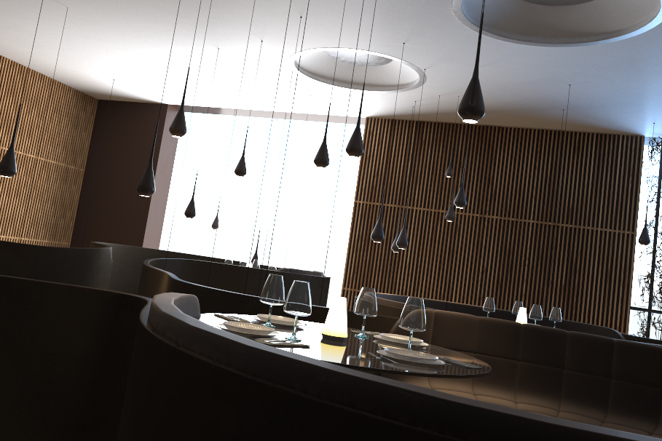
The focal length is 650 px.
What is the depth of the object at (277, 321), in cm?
393.7
